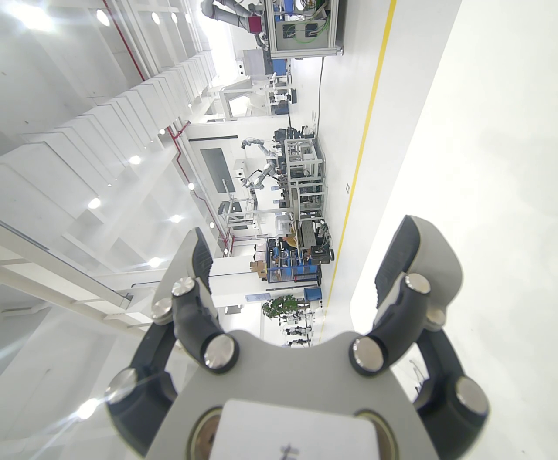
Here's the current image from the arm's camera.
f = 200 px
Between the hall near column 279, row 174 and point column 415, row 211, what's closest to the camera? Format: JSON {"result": "point column 415, row 211"}
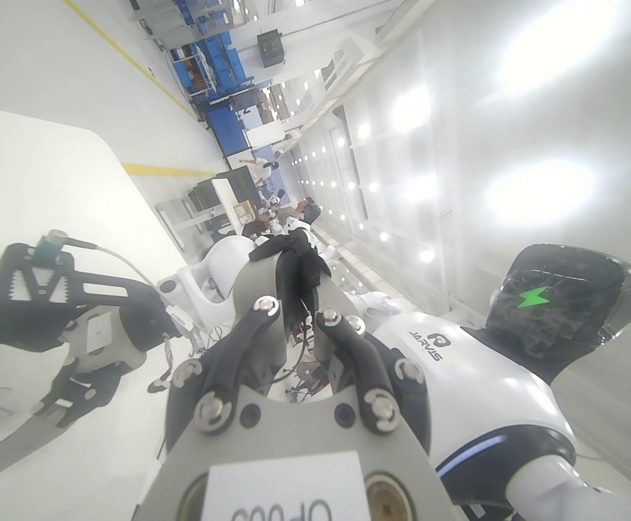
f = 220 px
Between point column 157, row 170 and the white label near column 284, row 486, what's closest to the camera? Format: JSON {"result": "white label near column 284, row 486"}
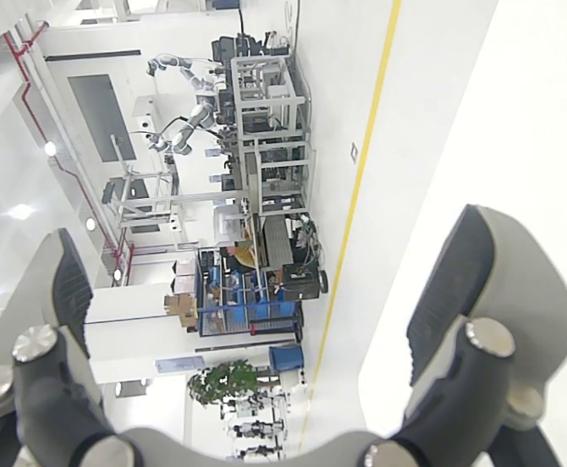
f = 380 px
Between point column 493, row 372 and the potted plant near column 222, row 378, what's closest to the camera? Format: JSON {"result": "point column 493, row 372"}
